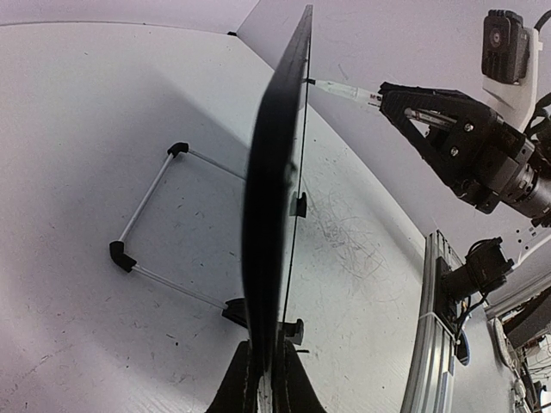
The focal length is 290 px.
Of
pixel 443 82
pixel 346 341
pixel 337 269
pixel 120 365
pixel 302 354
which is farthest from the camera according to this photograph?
pixel 443 82

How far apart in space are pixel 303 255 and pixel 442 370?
298 mm

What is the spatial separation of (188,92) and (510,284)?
88.1cm

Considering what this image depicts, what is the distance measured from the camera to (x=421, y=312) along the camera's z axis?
16.75 inches

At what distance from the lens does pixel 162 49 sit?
426 millimetres

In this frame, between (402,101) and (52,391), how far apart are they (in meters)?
0.295

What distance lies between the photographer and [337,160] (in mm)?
568

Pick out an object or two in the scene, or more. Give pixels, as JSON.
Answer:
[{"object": "wire stand", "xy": [123, 257]}]

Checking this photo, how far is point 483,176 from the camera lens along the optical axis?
16.9 cm

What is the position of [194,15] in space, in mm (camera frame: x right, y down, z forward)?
(-168, -421, 558)

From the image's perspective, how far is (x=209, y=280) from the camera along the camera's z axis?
24.2cm

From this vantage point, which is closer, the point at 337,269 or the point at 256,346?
the point at 256,346

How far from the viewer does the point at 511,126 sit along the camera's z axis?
16.2 cm

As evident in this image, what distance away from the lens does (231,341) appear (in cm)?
21.8

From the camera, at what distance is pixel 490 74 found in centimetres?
16.3

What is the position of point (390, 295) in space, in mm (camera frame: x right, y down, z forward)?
(183, 142, 399)

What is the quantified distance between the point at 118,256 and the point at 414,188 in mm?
643

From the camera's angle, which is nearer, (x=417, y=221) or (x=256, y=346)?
(x=256, y=346)
